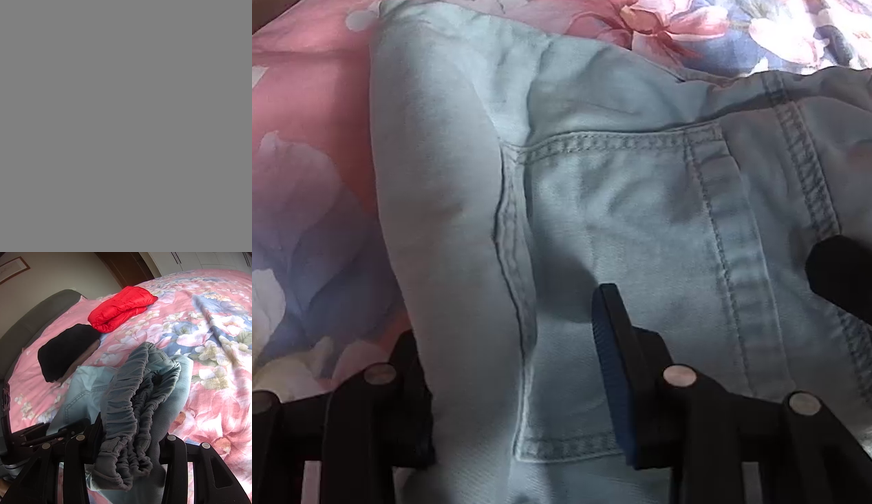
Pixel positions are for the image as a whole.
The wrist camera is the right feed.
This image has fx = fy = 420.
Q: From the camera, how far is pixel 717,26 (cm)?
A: 21.9
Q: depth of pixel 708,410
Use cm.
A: 7.1
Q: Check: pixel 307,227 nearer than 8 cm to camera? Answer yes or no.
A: no
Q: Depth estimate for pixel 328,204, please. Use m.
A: 0.141
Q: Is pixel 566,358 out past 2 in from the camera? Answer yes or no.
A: yes
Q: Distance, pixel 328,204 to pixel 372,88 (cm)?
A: 5.2
